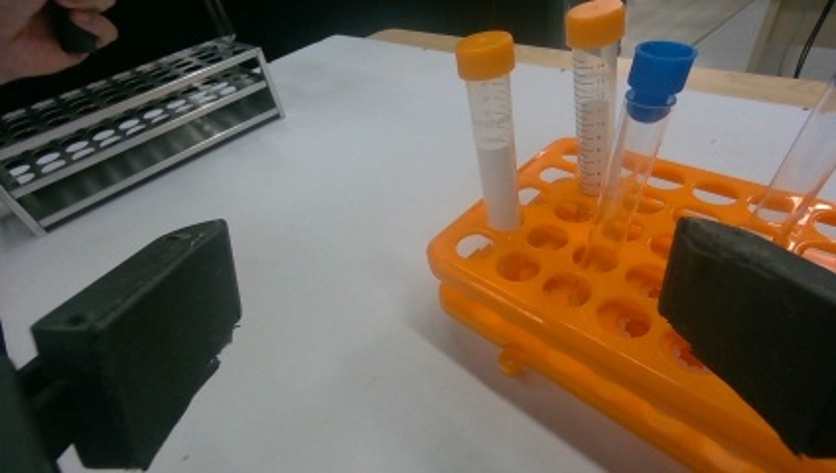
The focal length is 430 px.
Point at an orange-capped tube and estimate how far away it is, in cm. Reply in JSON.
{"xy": [486, 48], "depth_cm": 14.6}
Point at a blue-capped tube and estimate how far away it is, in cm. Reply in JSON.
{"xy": [663, 60], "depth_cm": 11.7}
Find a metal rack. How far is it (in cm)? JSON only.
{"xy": [87, 142], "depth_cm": 37.7}
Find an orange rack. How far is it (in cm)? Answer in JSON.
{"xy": [570, 318], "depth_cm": 15.4}
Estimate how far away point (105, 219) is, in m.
0.357
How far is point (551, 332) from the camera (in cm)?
15.7
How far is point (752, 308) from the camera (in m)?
0.065
